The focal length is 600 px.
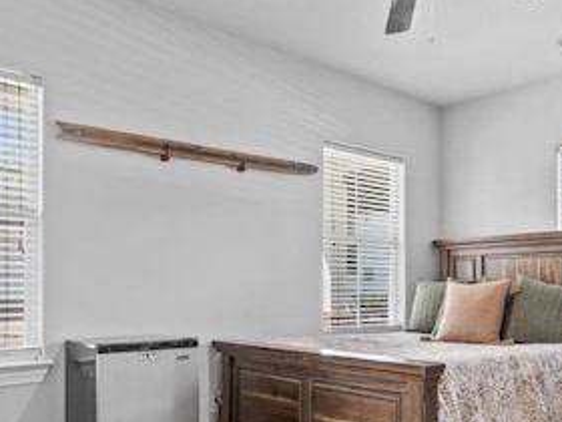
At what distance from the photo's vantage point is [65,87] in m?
3.45

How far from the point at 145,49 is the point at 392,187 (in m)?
2.21

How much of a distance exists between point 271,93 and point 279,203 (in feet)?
2.41

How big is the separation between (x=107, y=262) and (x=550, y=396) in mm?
2580

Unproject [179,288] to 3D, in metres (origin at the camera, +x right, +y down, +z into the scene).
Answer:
(-0.59, 0.48, 3.70)

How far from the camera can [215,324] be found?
3821 mm

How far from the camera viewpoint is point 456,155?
17.0 feet

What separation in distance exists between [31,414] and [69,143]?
1401mm

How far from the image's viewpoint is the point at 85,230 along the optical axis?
341 centimetres

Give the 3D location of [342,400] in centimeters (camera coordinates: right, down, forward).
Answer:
(30, 93, 285)

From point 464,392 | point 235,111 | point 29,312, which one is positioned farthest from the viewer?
point 235,111

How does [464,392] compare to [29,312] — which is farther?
[29,312]

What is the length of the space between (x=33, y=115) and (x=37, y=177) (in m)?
0.31

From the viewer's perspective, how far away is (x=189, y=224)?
3788 millimetres

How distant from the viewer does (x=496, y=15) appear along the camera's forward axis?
3553 millimetres

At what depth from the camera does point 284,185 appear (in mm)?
4249

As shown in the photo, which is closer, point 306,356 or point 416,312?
point 306,356

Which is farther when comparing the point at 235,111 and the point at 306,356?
the point at 235,111

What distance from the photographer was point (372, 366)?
8.77 feet

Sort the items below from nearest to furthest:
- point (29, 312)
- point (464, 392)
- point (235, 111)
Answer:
point (464, 392), point (29, 312), point (235, 111)

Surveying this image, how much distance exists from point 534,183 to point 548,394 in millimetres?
1923

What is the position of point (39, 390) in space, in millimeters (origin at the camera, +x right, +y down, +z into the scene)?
(-1201, 919, 3149)

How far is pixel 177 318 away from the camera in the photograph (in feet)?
12.1
